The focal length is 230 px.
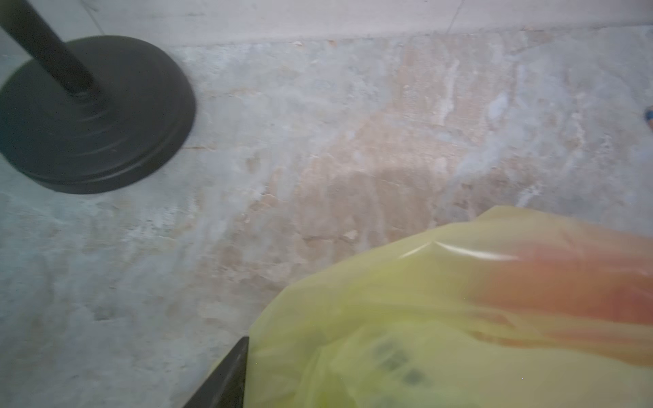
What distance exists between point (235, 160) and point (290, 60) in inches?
3.92

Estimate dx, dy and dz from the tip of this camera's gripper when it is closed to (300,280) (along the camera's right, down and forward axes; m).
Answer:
(-0.010, -0.015, 0.032)

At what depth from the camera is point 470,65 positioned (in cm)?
20.1

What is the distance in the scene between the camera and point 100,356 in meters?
0.108

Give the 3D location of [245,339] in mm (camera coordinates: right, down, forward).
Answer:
(-29, 48, 92)

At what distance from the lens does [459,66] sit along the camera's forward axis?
0.200m

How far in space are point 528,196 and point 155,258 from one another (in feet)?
0.786

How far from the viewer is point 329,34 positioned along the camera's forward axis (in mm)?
204

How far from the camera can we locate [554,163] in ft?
0.553

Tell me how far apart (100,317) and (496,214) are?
0.235m

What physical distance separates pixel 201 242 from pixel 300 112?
108 mm

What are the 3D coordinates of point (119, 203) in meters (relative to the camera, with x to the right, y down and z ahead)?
(-0.117, -0.005, 0.135)

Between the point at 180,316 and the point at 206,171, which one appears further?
the point at 206,171

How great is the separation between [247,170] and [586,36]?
0.351 meters

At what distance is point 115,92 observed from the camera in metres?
0.146

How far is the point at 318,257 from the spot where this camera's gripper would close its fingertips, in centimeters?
4.5

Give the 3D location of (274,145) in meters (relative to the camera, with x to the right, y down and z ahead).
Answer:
(-0.030, -0.043, 0.157)

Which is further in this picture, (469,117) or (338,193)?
(469,117)

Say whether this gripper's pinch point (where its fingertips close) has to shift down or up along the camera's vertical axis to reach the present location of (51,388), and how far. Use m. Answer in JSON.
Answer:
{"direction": "down", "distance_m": 0.025}

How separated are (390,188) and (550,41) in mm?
235

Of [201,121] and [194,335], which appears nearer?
[194,335]

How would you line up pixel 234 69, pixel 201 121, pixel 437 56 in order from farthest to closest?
pixel 437 56 → pixel 234 69 → pixel 201 121

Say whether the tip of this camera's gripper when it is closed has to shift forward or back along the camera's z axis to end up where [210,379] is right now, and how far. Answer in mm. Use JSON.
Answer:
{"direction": "back", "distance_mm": 26}

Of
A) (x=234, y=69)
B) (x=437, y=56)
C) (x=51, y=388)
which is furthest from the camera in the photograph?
(x=437, y=56)

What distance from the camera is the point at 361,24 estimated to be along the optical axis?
21.5cm

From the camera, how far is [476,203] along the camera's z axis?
0.152m

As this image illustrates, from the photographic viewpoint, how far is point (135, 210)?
134 mm
